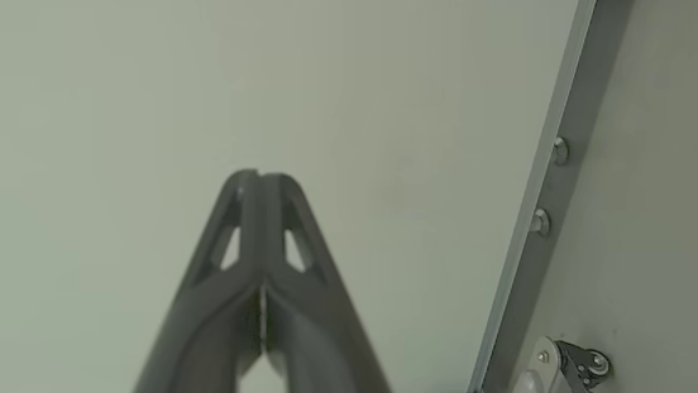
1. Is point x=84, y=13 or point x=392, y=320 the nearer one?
point x=84, y=13
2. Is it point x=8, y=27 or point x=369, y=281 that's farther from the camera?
point x=369, y=281
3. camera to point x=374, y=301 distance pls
about 86.9 cm
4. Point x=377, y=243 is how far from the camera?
about 81.6 cm
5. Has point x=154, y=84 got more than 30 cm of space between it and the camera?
yes
